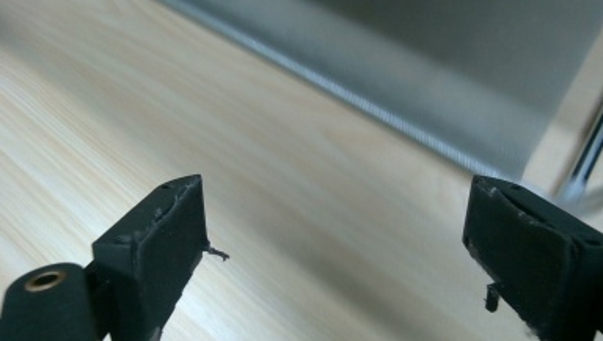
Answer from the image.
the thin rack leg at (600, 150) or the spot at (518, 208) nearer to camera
the spot at (518, 208)
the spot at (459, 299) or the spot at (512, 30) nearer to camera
the spot at (459, 299)
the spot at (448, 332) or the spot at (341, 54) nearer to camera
the spot at (448, 332)
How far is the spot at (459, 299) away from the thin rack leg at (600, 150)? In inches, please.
5.0 in
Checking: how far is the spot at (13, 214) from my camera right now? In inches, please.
8.3 in
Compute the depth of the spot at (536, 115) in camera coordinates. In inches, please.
8.4 in
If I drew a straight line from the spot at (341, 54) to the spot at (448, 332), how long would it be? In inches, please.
7.3 in
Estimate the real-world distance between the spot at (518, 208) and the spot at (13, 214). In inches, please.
10.5 in
